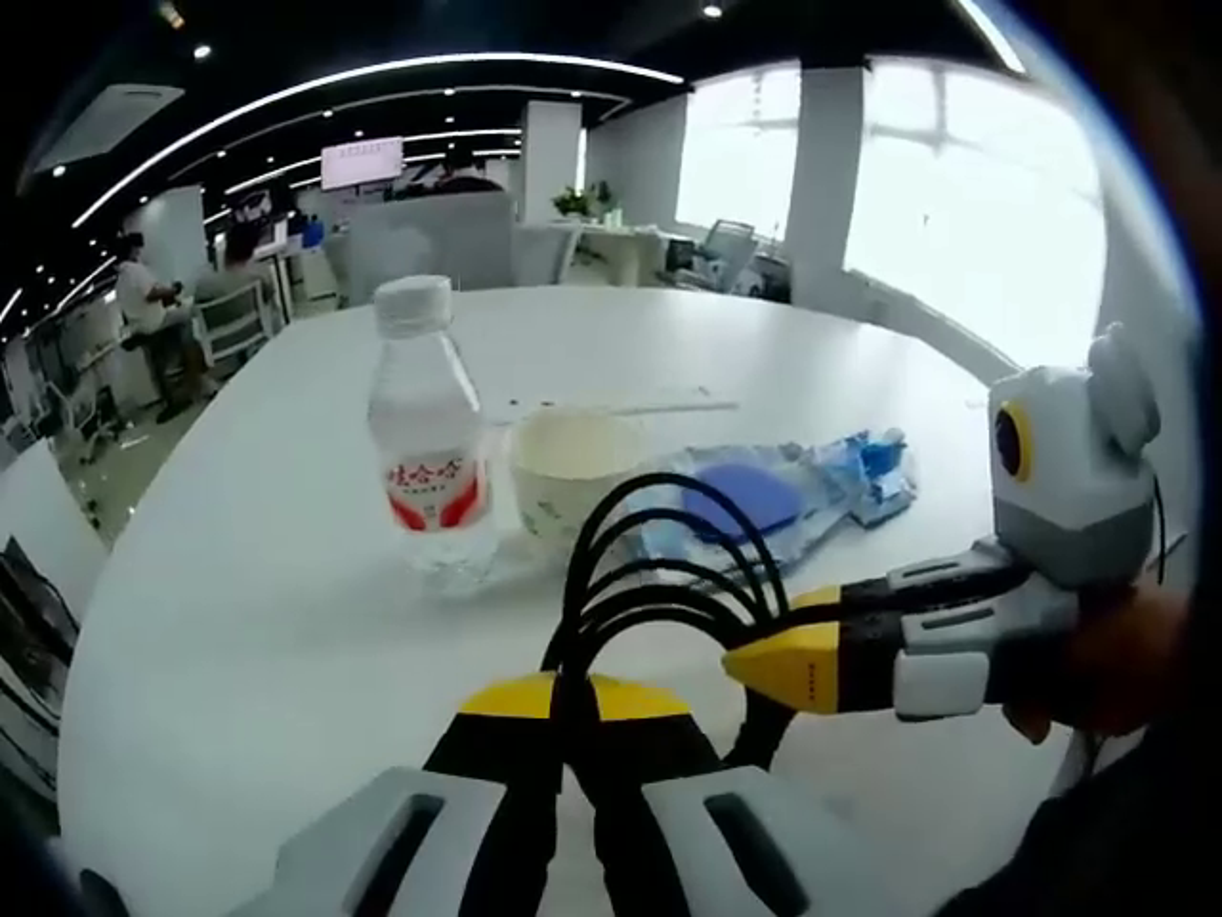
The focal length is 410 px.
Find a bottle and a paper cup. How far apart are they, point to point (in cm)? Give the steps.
Bottle: pixel (426, 419), depth ≈ 16.6 cm
Paper cup: pixel (569, 453), depth ≈ 24.3 cm
Difference in the image plane ≈ 6.0 cm
Depth difference = 24.3 − 16.6 = 7.7 cm
Total distance = √(difference in the image plane² + depth difference²) = √(6.0² + 7.7²) = 9.8 cm
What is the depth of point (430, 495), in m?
0.188
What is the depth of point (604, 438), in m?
0.245
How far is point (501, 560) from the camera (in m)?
0.263
